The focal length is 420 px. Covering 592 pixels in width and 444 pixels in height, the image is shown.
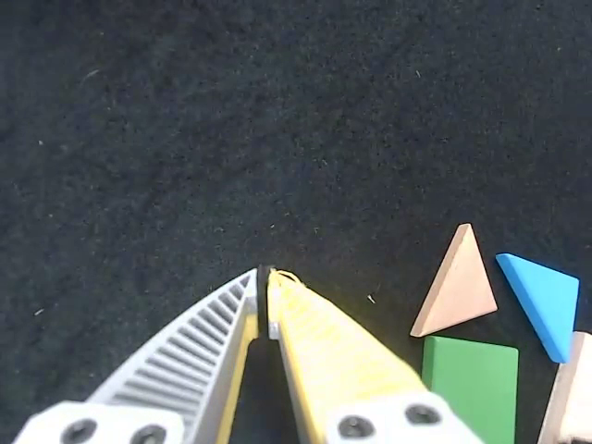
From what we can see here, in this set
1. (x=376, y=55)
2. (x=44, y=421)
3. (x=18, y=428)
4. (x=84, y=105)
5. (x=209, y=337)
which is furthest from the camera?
(x=376, y=55)

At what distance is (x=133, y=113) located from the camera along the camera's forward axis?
154 mm

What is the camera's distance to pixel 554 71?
0.631 feet

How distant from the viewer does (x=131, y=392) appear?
0.08m

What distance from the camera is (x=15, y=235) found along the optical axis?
0.461ft

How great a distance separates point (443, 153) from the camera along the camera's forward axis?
175mm

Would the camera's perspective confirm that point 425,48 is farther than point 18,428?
Yes

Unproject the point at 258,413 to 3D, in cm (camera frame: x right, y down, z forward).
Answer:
(-1.0, 6.7, 14.4)

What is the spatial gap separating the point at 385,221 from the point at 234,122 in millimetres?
70

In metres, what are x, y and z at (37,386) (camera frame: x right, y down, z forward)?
(-0.079, 0.054, 0.134)

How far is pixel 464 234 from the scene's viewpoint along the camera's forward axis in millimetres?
162

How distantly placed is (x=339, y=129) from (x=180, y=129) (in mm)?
62

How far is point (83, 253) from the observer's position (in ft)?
0.47

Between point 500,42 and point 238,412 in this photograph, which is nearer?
point 238,412

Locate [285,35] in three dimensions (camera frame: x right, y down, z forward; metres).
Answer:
(0.000, -0.073, 0.171)

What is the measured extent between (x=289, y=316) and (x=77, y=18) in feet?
0.44

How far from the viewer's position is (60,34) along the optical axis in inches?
6.06

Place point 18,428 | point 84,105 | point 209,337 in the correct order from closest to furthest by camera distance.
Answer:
point 209,337
point 18,428
point 84,105

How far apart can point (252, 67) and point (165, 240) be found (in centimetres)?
7.6

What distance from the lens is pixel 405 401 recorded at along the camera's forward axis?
0.08 meters

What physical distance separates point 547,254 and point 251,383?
0.13m

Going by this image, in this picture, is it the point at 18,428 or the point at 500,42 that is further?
the point at 500,42

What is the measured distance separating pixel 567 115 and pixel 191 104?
16.5 cm
